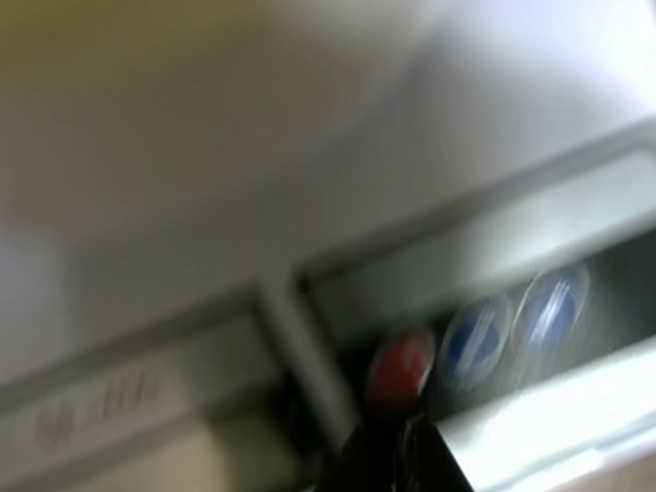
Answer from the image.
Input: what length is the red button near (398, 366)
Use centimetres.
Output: 1.7 centimetres
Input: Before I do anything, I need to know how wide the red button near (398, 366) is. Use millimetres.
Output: 10 millimetres
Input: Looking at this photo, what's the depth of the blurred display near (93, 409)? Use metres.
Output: 0.088 metres
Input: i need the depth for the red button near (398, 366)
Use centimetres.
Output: 9.1 centimetres
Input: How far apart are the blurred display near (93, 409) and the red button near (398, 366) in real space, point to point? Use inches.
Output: 2.1 inches
